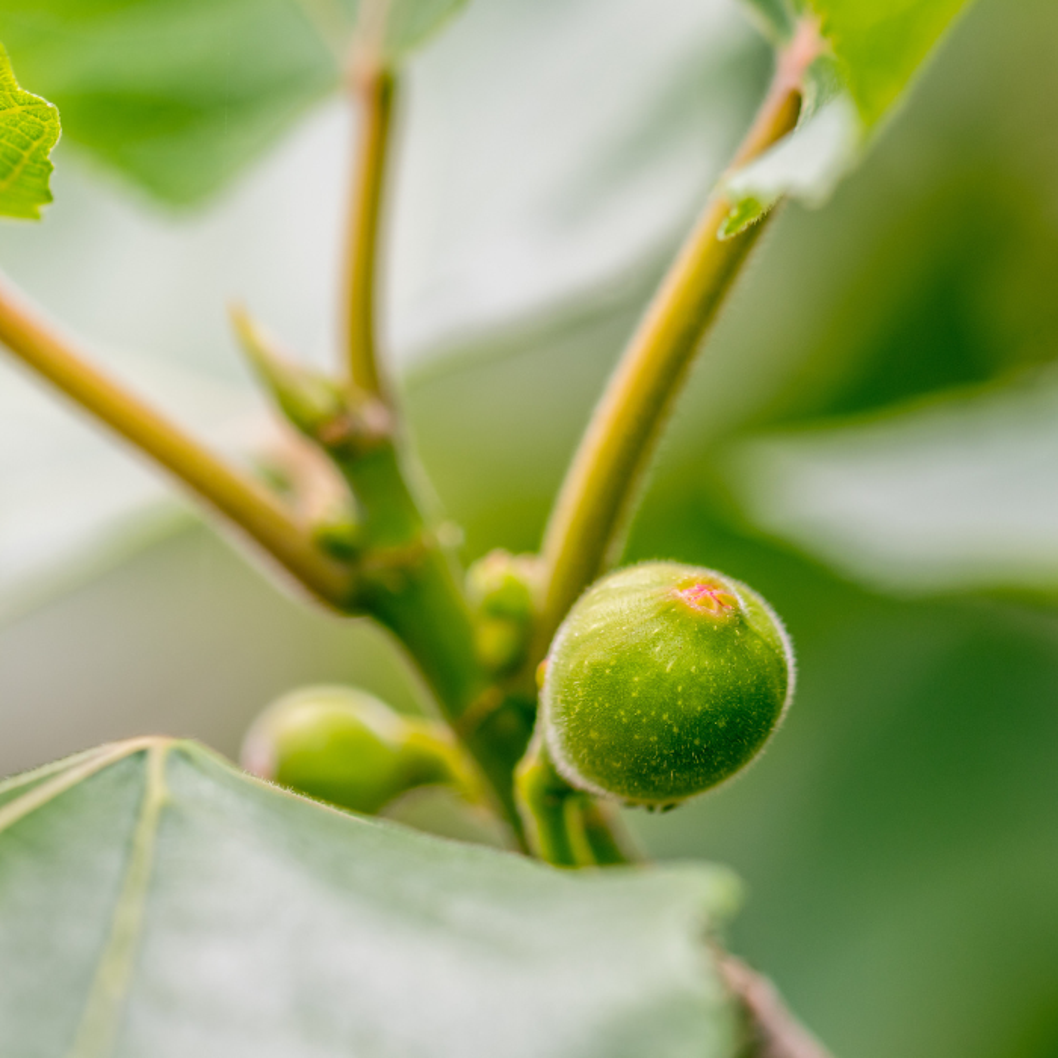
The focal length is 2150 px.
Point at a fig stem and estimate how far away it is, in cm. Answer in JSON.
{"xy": [653, 369], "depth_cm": 19.3}
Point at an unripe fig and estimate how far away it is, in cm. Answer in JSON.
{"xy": [662, 683], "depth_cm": 16.7}
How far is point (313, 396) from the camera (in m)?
0.214
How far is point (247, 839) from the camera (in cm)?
16.3
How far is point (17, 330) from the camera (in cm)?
20.7
